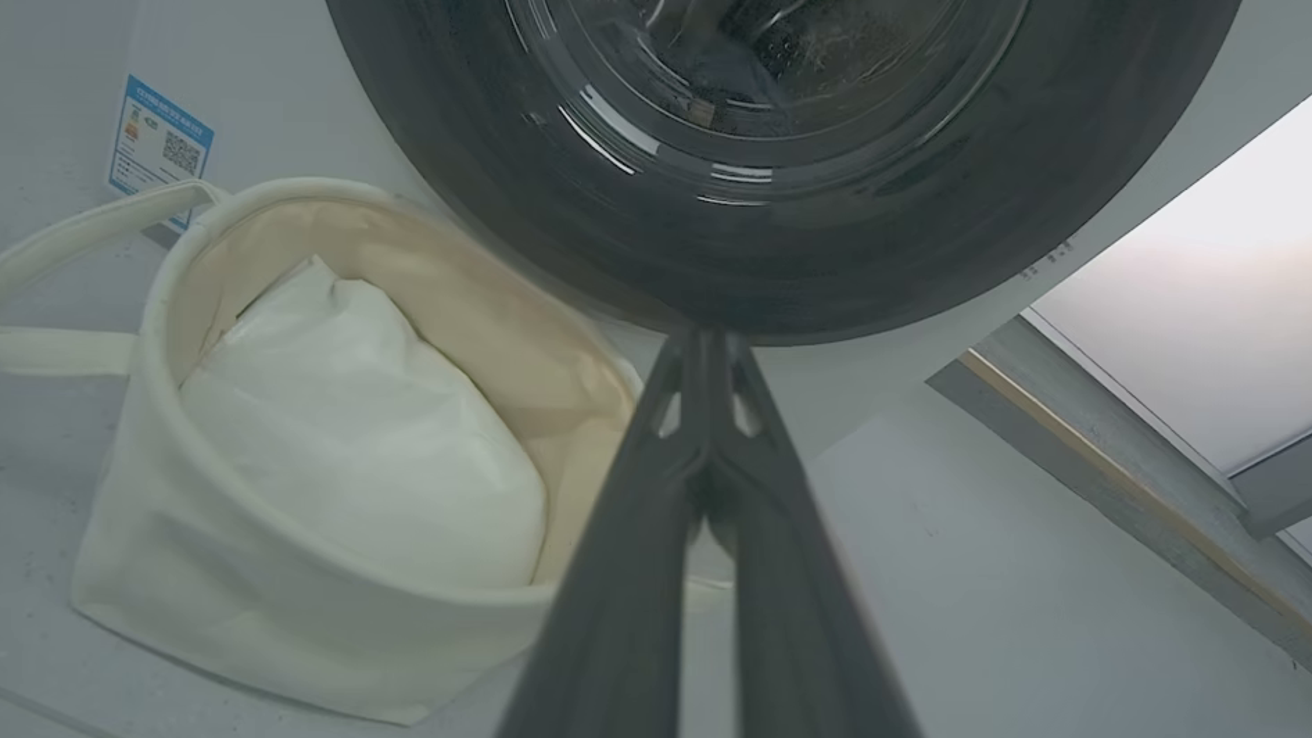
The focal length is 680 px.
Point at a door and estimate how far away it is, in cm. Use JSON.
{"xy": [420, 67], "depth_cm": 40.4}
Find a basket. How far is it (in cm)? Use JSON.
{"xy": [200, 597], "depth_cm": 34.1}
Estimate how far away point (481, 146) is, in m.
0.428
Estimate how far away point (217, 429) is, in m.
0.417
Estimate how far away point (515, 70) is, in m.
0.424
